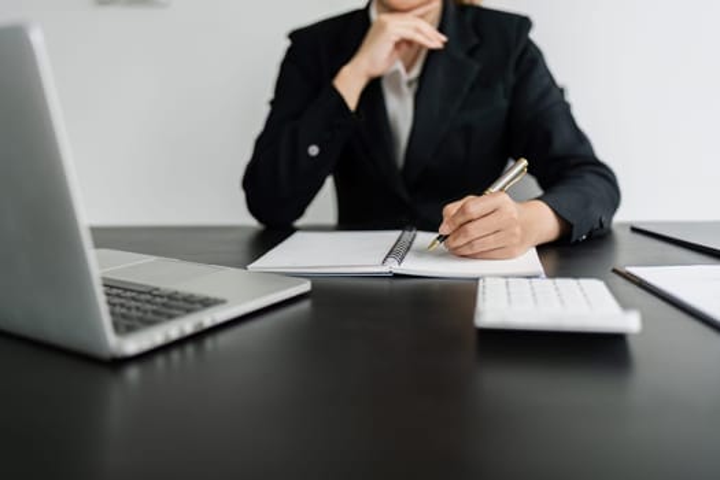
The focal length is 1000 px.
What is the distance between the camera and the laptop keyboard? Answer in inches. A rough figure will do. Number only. 32
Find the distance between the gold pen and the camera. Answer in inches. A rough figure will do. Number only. 43
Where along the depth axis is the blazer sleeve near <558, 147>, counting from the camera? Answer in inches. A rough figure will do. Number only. 54
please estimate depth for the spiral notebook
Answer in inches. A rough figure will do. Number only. 40
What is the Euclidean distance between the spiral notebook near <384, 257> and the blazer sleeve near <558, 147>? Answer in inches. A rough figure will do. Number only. 18
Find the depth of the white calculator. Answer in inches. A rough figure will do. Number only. 31
